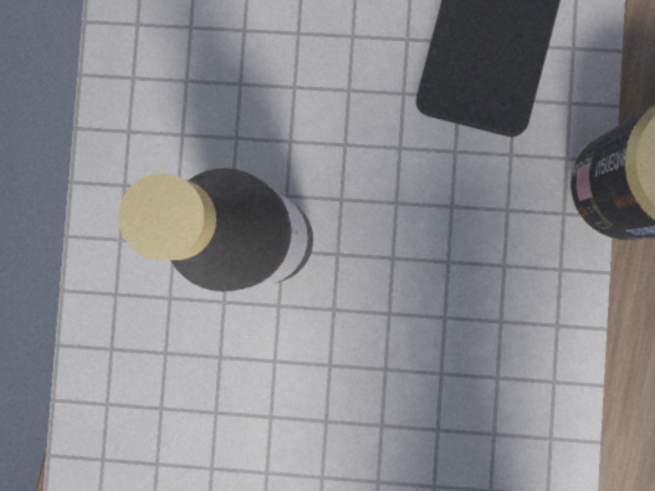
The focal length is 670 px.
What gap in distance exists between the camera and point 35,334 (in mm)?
1292

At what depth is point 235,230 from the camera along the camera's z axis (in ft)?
0.93

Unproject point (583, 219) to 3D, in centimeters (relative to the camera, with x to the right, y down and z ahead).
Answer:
(17.1, -1.7, 44.4)

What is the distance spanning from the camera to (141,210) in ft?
0.78

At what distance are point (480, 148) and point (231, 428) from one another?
0.26 meters

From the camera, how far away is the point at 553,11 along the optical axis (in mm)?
447

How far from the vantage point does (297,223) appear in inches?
14.95

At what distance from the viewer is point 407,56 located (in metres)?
0.46

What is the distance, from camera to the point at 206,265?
29.2 cm

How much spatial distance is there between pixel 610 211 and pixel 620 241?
69 millimetres

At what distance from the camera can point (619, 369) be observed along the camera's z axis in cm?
44.6

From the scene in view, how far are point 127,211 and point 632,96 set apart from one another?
36.1 cm

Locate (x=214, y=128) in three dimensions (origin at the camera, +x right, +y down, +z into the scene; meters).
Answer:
(-0.078, -0.081, 0.471)

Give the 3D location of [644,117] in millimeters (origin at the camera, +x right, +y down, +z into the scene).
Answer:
(165, -67, 344)

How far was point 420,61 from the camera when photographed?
0.46 m
